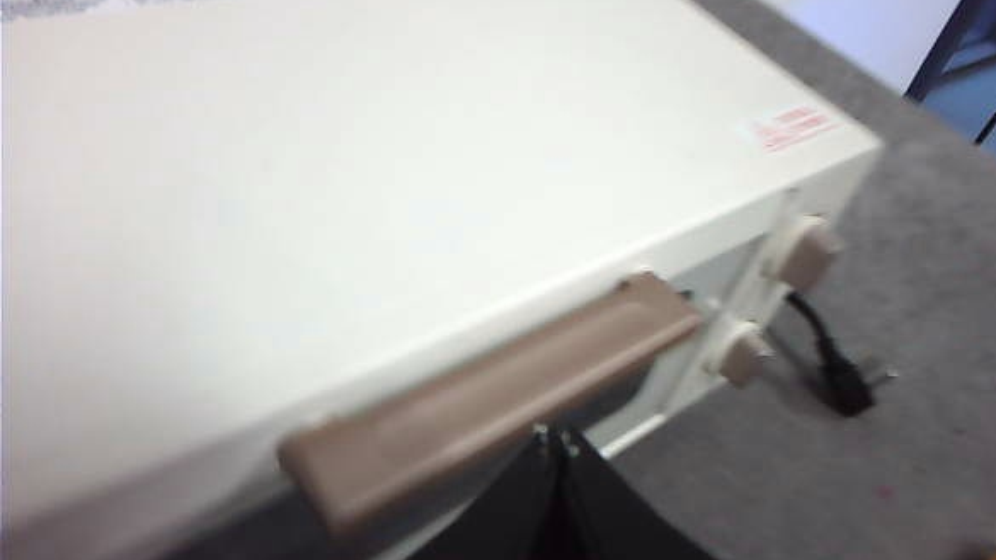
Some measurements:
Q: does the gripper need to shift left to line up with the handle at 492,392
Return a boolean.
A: true
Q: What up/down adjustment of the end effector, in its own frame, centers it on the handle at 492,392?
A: down: 3 centimeters
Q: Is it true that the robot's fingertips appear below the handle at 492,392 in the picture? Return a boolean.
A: true
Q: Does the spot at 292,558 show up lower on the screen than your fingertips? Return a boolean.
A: true
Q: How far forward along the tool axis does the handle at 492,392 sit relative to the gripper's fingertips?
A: 9 centimeters
